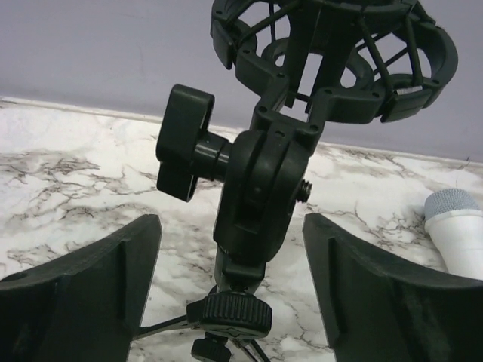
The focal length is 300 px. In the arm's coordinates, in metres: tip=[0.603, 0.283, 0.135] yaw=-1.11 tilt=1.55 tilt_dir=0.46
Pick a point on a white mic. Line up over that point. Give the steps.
White mic: at (453, 214)
Going straight down, the gripper lands at: (219, 293)
Error right in the image ≈ 0.202 m
Error up in the image ≈ 0.060 m
Image right, in the arm's axes = (cos(yaw), sin(yaw)) = (cos(-1.11), sin(-1.11)) = (0.445, -0.896)
Image up, in the arm's axes = (-sin(yaw), cos(yaw)) = (0.896, 0.445)
Move = error right * image right + error up * image up = 0.202 * (0.445, -0.896) + 0.060 * (0.896, 0.445) = (0.144, -0.154) m
Goal = tip + move = (0.603, 0.283) + (0.144, -0.154) = (0.747, 0.129) m
Distance to move = sqrt(0.144^2 + (-0.154)^2) = 0.211 m
Lined up already (within 0.02 m)? 0.211 >= 0.02, so no
